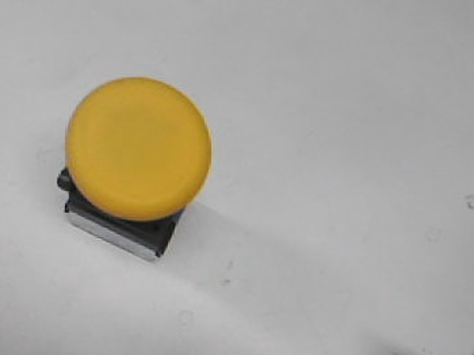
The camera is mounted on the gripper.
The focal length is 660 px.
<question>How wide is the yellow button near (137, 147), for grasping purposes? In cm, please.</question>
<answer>About 3.8 centimetres across.</answer>
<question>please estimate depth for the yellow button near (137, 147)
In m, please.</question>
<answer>0.173 metres from the camera.</answer>
